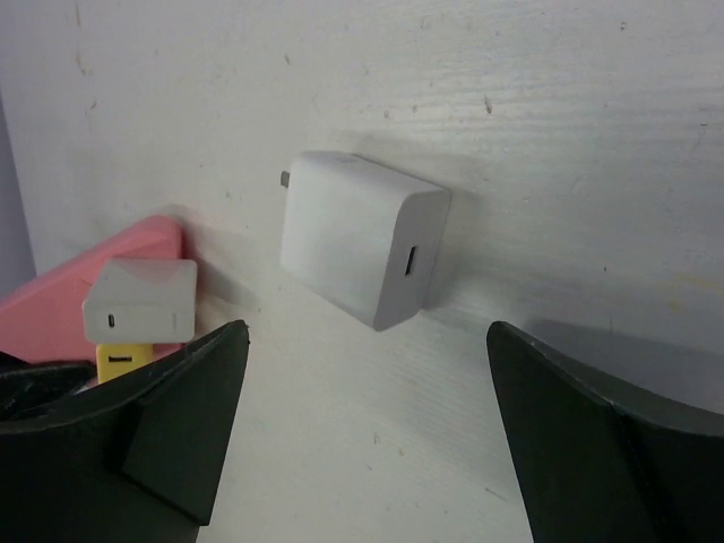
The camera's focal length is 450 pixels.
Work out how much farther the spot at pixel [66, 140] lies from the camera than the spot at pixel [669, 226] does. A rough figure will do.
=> ~31 centimeters
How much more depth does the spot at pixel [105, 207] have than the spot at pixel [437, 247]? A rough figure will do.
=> ~23 centimeters
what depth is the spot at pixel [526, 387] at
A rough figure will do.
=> ~11 centimeters
